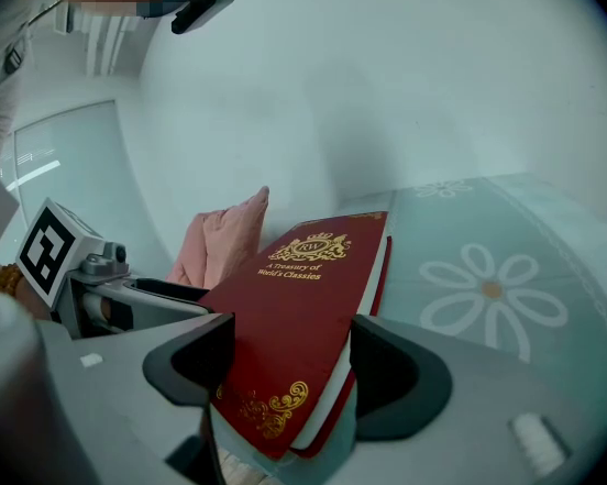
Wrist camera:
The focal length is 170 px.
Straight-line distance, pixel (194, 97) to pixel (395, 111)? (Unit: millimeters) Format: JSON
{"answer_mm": 1069}
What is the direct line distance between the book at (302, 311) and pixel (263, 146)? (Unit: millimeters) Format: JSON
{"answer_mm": 716}
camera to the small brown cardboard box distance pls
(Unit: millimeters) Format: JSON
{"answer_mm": null}
